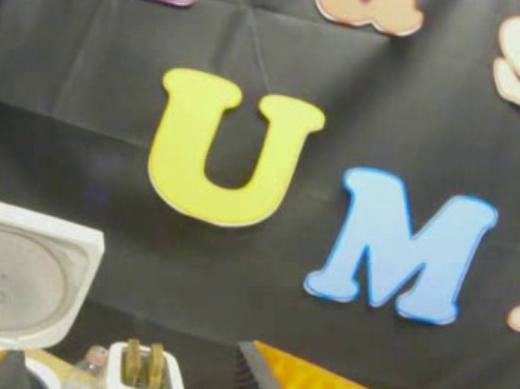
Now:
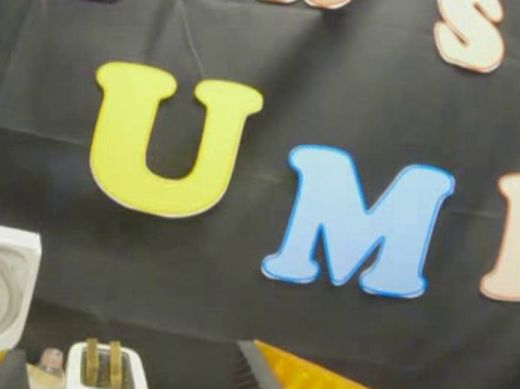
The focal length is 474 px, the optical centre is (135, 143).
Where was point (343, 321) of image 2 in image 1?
[376, 342]
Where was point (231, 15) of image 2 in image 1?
[299, 32]
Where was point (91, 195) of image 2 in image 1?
[146, 197]
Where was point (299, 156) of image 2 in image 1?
[353, 178]
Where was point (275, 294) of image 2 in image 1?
[314, 310]
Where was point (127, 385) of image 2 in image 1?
[165, 387]
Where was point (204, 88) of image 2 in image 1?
[268, 102]
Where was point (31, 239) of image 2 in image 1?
[95, 236]
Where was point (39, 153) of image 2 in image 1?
[98, 151]
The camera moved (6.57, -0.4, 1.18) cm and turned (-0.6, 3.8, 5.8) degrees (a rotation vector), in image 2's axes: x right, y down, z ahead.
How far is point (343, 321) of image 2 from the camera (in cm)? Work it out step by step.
In image 1: (376, 342)
Lens distortion: too large to triangulate
Depth by eye: about 89.7 cm
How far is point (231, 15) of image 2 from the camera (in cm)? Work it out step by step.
In image 1: (299, 32)
Lens distortion: too large to triangulate
Depth by eye: about 102.9 cm
